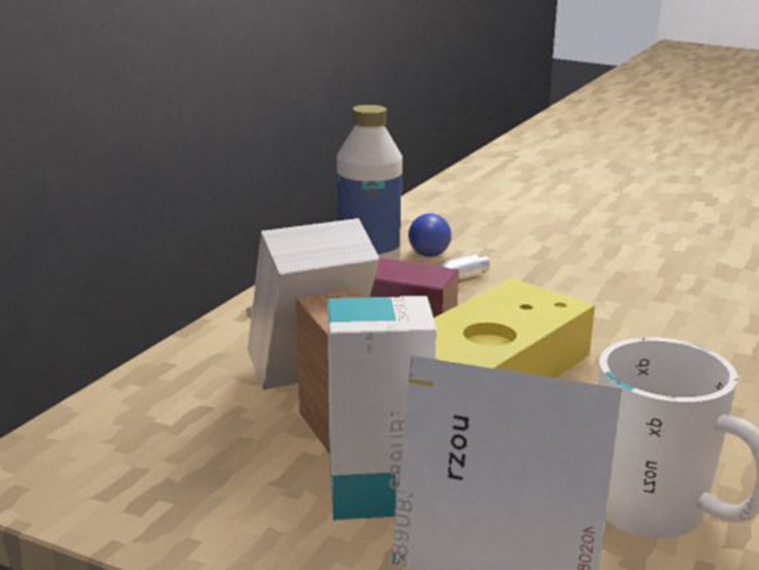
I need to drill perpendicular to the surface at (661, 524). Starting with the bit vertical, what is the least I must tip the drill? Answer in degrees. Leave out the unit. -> 84
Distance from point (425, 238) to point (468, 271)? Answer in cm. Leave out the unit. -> 6.4
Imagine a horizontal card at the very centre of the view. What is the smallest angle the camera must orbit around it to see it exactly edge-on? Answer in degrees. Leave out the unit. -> 23
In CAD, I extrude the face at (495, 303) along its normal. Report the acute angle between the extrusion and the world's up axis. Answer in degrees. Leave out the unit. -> 0
